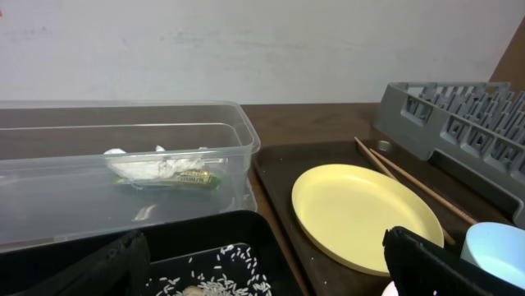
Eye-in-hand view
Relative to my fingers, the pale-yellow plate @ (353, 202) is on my right.
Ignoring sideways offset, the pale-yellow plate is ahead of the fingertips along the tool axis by 23 cm.
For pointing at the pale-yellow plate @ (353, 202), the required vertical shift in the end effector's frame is down.
